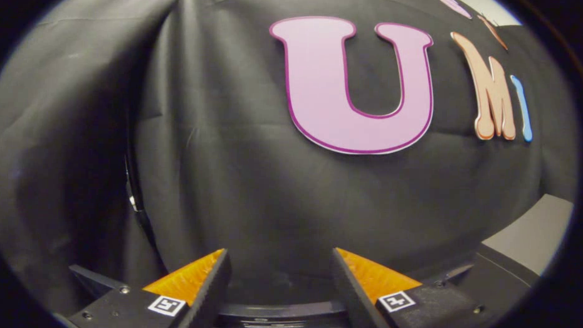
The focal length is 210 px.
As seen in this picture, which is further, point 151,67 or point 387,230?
point 387,230

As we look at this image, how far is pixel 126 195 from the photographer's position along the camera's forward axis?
10.49 inches

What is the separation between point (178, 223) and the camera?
0.956 feet

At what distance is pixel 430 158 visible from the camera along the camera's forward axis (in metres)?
0.312

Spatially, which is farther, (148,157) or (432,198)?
(432,198)

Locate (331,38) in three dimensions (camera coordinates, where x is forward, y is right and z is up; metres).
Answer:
(0.281, 0.070, 0.244)

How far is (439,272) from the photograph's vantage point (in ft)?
1.176

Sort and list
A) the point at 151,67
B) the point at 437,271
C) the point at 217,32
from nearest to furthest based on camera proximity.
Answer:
the point at 151,67, the point at 217,32, the point at 437,271

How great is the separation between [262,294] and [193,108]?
44.9cm

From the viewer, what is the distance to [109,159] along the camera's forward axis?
224 millimetres

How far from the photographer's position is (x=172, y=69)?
0.268m

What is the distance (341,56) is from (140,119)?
1.149ft

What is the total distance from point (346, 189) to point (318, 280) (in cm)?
22.9

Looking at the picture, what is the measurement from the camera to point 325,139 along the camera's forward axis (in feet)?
1.029

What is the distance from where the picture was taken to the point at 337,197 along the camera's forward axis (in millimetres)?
329

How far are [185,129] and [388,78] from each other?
34.8 centimetres

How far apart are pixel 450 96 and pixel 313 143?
29.4 cm

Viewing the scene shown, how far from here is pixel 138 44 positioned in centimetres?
20.5

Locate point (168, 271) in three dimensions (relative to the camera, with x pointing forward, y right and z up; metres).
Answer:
(0.291, -0.235, -0.235)

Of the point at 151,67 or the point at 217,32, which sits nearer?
the point at 151,67

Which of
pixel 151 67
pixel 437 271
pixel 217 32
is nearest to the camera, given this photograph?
pixel 151 67

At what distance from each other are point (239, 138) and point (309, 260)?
0.925 feet

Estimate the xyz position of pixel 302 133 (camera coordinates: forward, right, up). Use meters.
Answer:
(0.316, 0.017, 0.054)
